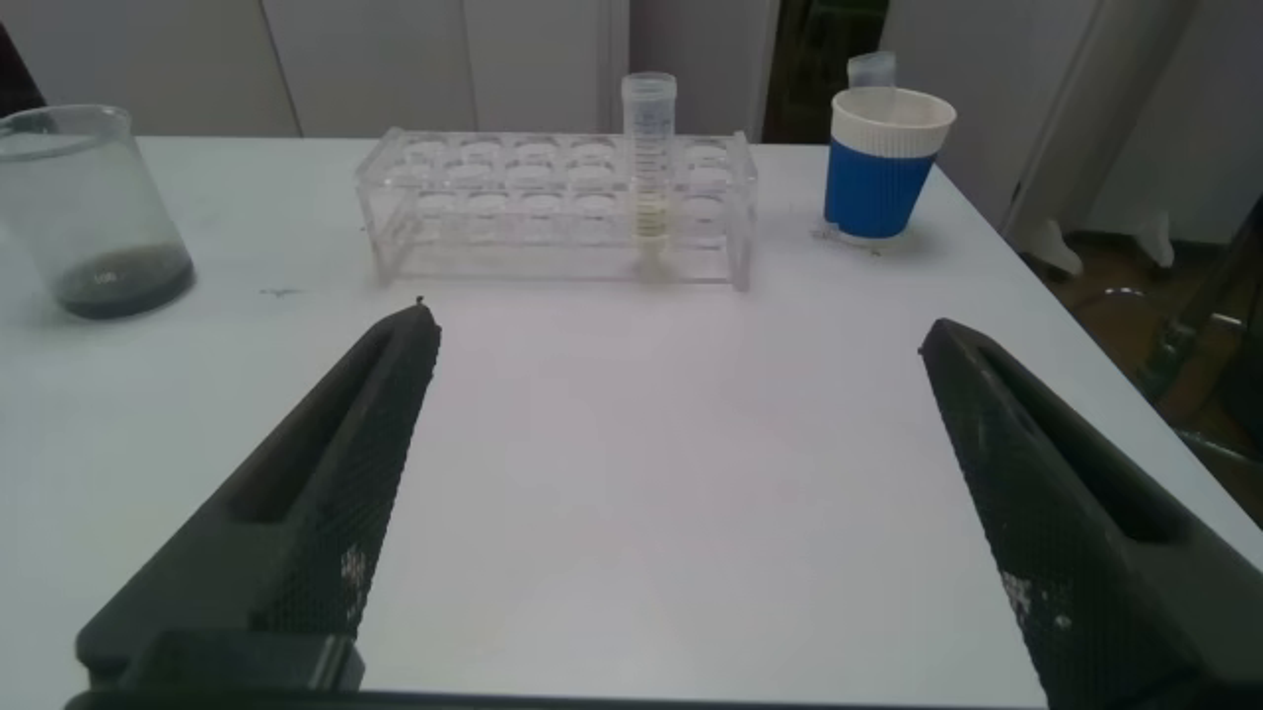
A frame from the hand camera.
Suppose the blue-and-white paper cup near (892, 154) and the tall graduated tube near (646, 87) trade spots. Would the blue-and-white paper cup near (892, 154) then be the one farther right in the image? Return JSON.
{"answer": "no"}
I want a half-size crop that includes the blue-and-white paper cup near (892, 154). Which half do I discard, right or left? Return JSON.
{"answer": "left"}
